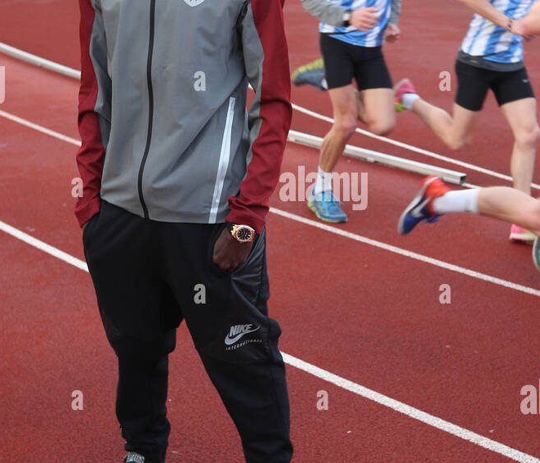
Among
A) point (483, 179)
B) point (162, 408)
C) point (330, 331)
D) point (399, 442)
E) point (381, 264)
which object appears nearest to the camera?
point (162, 408)

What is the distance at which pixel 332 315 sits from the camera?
518cm

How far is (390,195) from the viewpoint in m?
7.44

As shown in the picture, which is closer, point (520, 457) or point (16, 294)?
point (520, 457)

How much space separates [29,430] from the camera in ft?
13.1

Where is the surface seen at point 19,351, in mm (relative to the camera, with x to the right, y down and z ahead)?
(-1278, 612, 4762)

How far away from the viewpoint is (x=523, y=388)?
432 centimetres

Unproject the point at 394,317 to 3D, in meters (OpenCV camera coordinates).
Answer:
(0.70, 0.49, 5.12)

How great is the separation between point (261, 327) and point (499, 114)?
317 inches

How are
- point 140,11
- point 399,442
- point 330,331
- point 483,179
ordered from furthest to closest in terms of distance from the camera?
point 483,179
point 330,331
point 399,442
point 140,11

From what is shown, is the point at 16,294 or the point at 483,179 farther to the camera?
the point at 483,179

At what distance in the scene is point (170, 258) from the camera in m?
2.78

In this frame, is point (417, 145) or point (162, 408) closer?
point (162, 408)

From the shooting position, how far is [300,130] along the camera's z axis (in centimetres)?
979

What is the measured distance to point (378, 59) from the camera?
21.1ft

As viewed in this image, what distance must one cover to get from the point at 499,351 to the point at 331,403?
1053 millimetres

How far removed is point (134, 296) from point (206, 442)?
1.23 metres

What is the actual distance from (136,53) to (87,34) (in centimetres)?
28

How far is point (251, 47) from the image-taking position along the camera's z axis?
2677 millimetres

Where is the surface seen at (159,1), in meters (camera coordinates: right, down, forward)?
(-0.32, -0.66, 2.65)

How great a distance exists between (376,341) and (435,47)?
10775 mm

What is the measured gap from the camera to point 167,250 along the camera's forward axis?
2.78m

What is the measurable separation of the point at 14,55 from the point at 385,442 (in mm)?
10900
